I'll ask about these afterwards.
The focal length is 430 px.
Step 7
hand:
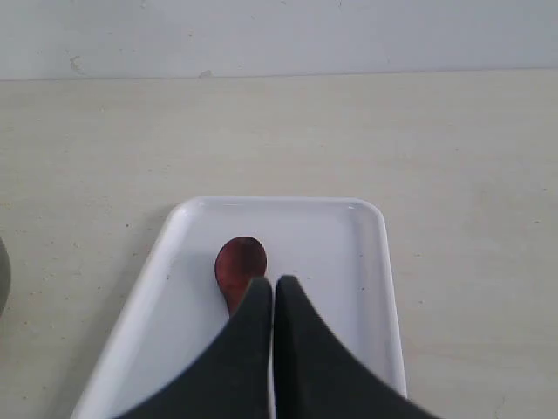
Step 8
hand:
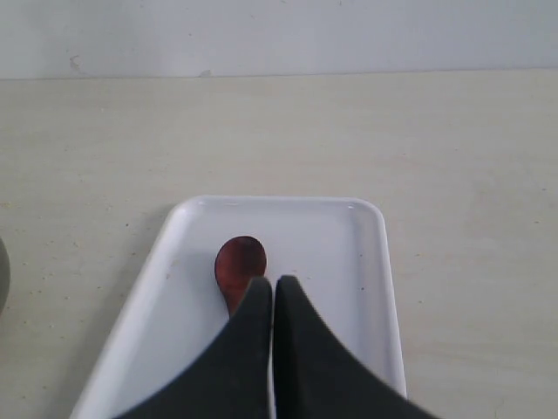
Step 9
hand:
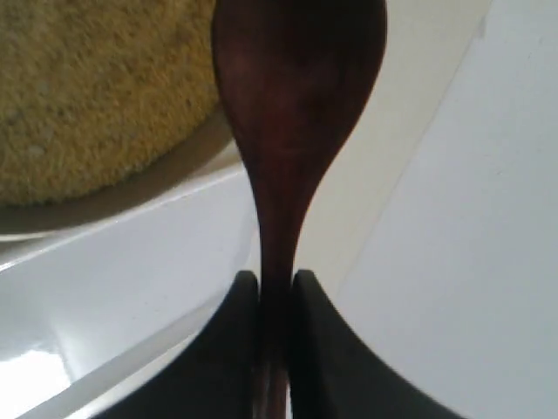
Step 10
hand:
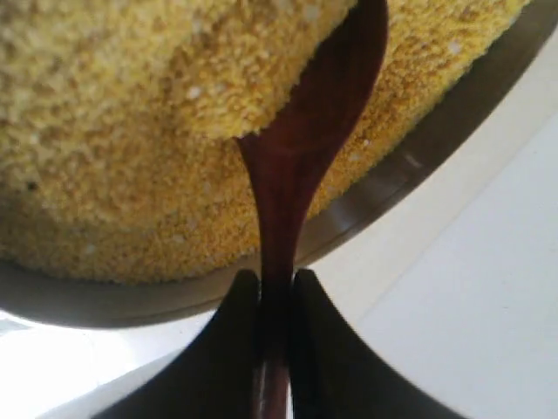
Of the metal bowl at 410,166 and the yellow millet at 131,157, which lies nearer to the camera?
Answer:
the yellow millet
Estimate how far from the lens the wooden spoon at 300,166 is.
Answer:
~9.7 cm
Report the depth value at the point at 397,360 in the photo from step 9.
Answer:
~80.1 cm
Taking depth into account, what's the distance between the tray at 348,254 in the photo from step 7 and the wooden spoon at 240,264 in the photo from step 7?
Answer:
~9.3 cm
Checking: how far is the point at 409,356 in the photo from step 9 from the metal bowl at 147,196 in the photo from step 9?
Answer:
~73.7 cm
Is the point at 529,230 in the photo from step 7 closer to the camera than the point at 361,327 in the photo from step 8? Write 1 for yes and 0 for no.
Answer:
0
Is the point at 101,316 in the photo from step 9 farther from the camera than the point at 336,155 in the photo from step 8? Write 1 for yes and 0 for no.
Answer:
0
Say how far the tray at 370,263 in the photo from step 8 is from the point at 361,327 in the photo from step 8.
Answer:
~6.3 cm
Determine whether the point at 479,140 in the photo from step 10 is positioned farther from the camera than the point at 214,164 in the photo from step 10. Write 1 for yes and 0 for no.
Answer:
1
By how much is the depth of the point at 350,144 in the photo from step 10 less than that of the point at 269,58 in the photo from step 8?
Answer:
52.8 cm
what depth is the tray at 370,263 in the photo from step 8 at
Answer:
~35.2 cm
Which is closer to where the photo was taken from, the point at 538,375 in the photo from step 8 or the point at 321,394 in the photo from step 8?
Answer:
the point at 321,394 in the photo from step 8
